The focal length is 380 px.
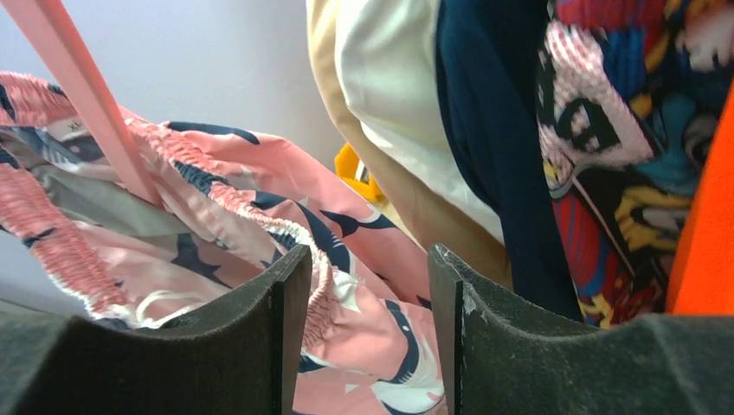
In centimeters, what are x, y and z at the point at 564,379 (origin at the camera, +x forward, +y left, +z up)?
(5.1, -2.6, -2.3)

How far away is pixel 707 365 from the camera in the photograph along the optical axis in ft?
0.104

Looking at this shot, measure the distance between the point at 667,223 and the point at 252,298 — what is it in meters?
0.240

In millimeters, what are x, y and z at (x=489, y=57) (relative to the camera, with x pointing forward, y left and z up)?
(172, -53, 72)

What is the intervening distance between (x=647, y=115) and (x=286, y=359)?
0.176 metres

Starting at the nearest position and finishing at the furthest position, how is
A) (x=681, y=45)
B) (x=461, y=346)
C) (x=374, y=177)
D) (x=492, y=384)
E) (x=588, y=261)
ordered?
1. (x=492, y=384)
2. (x=461, y=346)
3. (x=681, y=45)
4. (x=588, y=261)
5. (x=374, y=177)

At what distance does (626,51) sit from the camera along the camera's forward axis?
0.134 m

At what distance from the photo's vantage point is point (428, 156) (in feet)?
0.894

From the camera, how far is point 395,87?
230 millimetres

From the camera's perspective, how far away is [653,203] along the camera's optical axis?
197 millimetres

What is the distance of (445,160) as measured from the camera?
277 mm

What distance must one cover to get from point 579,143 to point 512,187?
62mm

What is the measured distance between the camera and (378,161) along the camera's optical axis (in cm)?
32.9

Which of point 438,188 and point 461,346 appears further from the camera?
point 438,188

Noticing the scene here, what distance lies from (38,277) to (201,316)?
2.463ft

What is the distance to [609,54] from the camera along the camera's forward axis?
13.2cm

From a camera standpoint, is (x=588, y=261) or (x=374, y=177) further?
(x=374, y=177)
